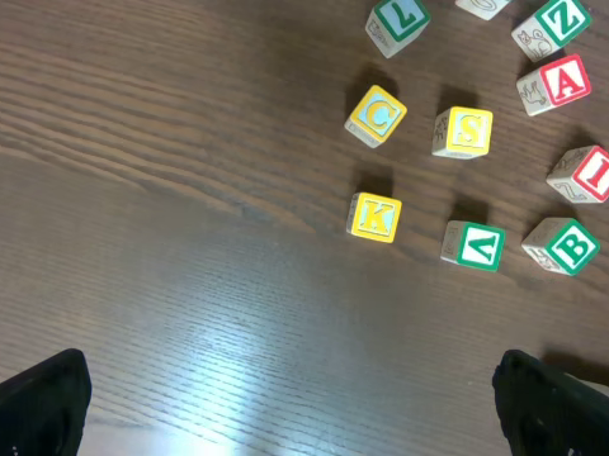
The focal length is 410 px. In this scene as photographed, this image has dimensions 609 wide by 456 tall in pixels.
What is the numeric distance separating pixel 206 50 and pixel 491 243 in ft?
0.824

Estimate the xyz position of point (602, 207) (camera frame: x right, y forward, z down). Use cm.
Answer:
(22.9, 32.4, -1.6)

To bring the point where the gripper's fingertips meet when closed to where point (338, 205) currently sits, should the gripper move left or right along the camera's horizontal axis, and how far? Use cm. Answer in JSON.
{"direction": "right", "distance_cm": 3.0}

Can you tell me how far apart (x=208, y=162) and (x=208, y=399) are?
7.29 inches

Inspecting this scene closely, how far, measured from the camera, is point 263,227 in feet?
1.034

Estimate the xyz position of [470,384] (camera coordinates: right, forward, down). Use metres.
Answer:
(0.130, 0.327, 0.123)

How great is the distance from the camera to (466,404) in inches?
12.92

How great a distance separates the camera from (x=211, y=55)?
0.307m

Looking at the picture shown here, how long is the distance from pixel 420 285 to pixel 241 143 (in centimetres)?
17.5

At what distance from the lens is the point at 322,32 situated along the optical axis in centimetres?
30.9

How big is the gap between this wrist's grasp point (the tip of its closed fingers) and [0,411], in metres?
0.055

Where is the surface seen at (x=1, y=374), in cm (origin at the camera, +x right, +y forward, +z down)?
(-24.0, 31.4, 11.6)

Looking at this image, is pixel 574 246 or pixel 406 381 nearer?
pixel 574 246

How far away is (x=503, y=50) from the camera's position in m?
0.315

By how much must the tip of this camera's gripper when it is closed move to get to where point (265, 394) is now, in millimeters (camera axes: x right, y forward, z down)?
(-26, 227, 97)

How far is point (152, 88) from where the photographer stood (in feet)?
1.005

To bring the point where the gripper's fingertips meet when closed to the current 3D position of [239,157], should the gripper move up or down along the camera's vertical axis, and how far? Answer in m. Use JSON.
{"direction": "up", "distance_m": 0.087}

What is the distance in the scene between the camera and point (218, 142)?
310 mm

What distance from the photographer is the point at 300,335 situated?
32.0 centimetres

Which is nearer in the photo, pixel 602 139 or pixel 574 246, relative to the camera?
pixel 574 246

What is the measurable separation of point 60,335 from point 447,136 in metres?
0.326

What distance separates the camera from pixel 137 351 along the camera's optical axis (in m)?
0.317

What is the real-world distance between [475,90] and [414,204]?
9.8 cm

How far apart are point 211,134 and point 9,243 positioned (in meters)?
0.179
